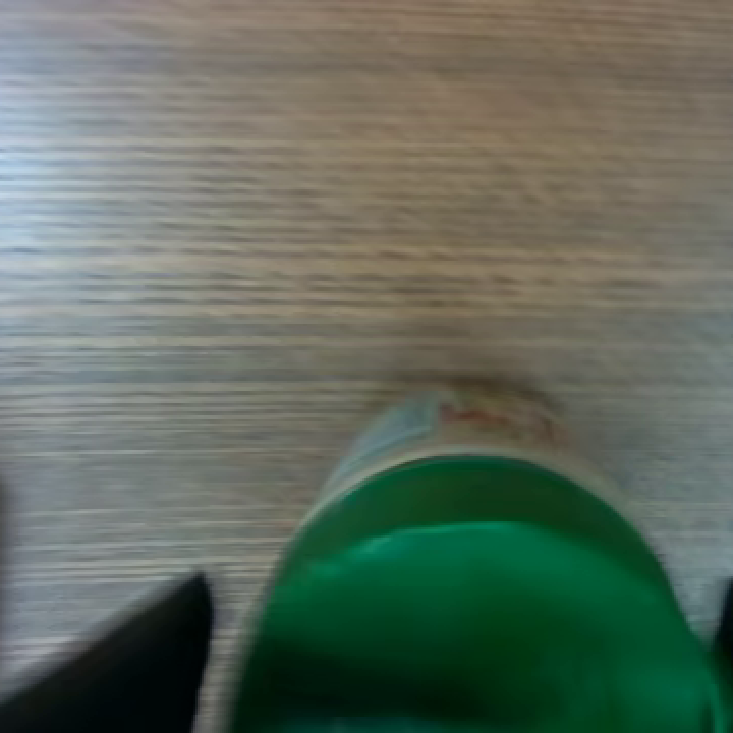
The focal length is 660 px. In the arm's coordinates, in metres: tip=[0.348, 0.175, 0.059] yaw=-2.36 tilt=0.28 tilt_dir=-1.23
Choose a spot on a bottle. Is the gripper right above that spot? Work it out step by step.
Bottle: pixel (473, 611)
Where the gripper would land: (462, 607)
Error right in the picture: about -0.001 m
Error up in the picture: about 0.008 m
Picture right, in the arm's axes = (cos(yaw), sin(yaw)) = (cos(-2.36), sin(-2.36)) = (-0.710, -0.704)
Picture up, in the arm's axes = (-sin(yaw), cos(yaw)) = (0.704, -0.710)
Move = error right * picture right + error up * picture up = -0.001 * (-0.710, -0.704) + 0.008 * (0.704, -0.710) = (0.006, -0.005) m
New position = tip + move = (0.348, 0.175) + (0.006, -0.005) = (0.354, 0.170) m
Length of the move = sqrt(0.006^2 + (-0.005)^2) = 0.008 m
Lined up (within 0.02 m)? 0.008 < 0.02, so yes
